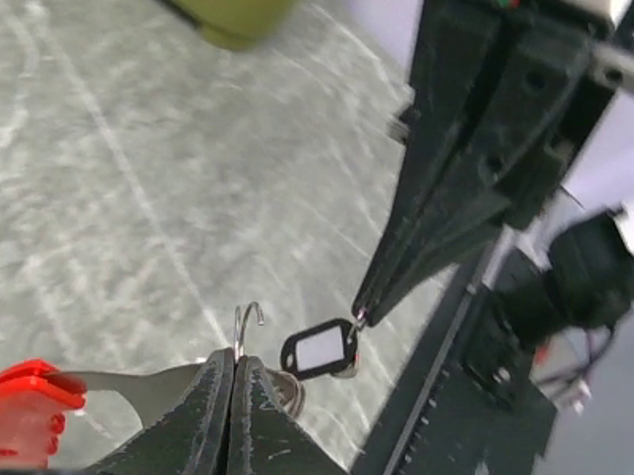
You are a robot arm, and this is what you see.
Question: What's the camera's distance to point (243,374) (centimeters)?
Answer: approx. 12.6 centimeters

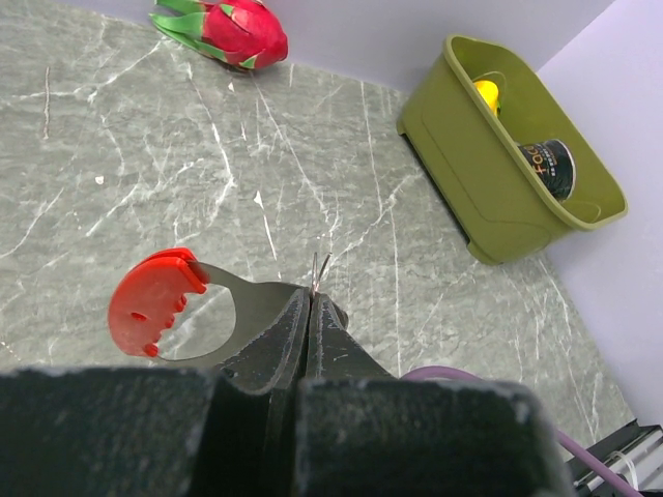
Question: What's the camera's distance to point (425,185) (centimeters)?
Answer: approx. 71.1 centimeters

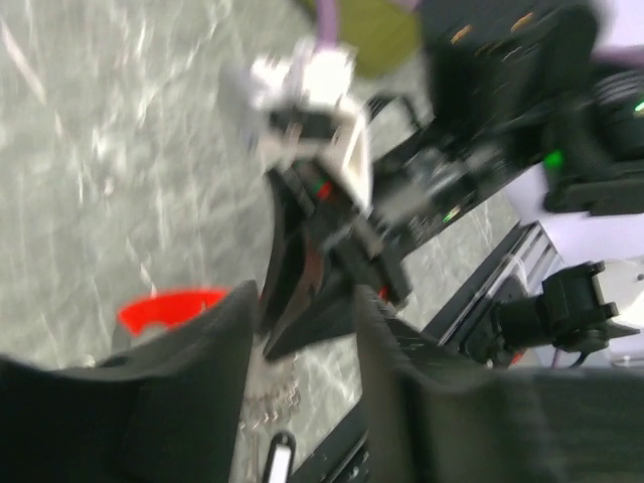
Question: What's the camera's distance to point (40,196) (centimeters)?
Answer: approx. 26.2 centimeters

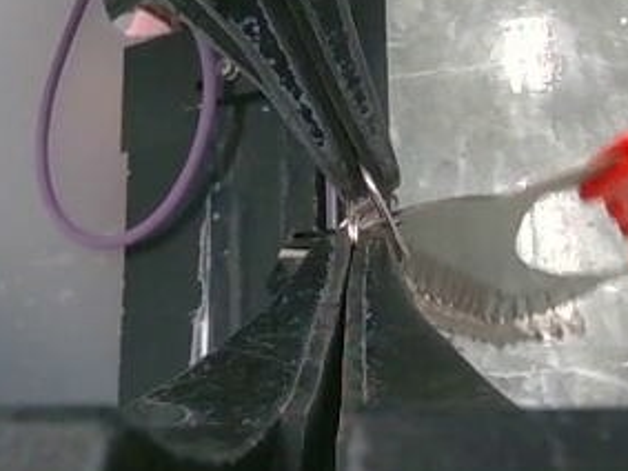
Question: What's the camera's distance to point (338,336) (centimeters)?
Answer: approx. 10.1 centimeters

